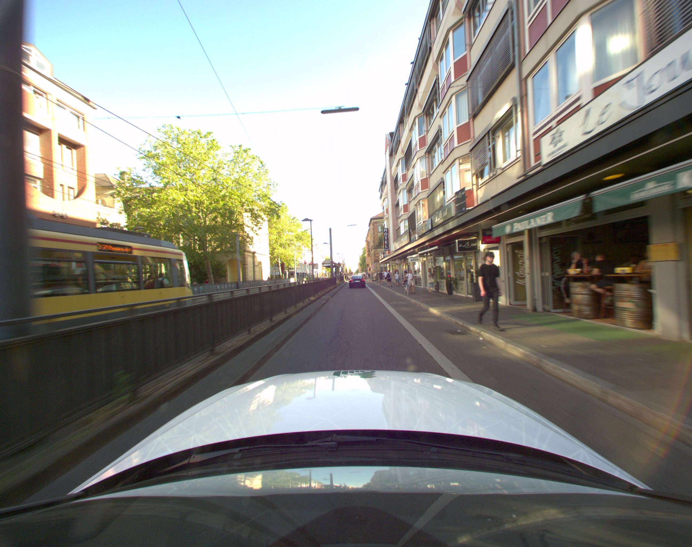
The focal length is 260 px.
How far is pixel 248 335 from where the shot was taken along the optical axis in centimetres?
547

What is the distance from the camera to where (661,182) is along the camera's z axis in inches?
138

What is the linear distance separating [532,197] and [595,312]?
3.19 meters

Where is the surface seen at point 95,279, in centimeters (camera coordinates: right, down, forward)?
(-782, 24, 794)

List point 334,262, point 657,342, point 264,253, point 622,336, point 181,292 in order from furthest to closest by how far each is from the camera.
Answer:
1. point 264,253
2. point 334,262
3. point 181,292
4. point 622,336
5. point 657,342

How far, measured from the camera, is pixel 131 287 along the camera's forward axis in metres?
9.20

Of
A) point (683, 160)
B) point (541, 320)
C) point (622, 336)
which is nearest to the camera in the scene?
point (683, 160)

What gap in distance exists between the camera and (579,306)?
656 cm

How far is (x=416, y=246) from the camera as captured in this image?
61.5 feet

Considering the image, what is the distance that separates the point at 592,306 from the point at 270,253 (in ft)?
213

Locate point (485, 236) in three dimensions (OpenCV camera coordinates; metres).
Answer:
(4.97, -1.29, 9.55)

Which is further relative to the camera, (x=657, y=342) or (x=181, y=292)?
(x=181, y=292)

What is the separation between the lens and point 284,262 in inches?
2528

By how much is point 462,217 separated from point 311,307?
711cm

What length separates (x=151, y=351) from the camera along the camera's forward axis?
9.37 ft

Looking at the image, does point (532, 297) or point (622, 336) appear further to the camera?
point (532, 297)

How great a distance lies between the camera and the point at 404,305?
1205 centimetres

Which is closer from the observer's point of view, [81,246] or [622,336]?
[622,336]

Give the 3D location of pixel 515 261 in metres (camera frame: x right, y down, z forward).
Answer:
(6.01, -0.38, 9.48)

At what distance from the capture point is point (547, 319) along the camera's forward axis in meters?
6.68

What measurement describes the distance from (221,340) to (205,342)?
1.51 feet

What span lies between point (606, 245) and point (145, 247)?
17.2 meters

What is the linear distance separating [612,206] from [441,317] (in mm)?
5457
